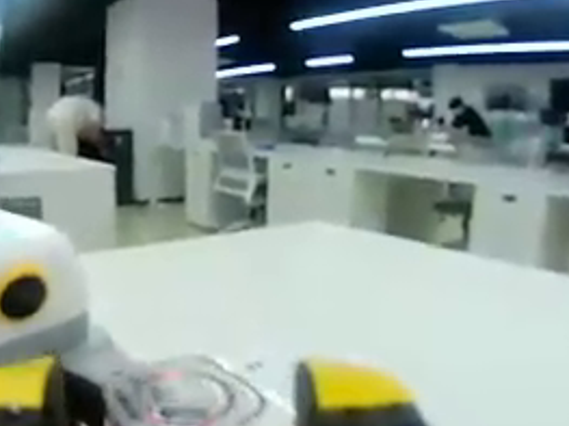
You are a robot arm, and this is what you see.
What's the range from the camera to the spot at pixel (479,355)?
Approximately 470 mm
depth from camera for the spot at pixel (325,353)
Approximately 486 mm
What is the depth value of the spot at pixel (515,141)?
Approximately 4806 mm
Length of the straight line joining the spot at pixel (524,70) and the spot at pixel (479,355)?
Approximately 5971 mm
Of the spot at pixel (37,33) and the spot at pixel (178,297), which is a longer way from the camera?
The spot at pixel (37,33)
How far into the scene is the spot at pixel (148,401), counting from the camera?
Approximately 117 mm
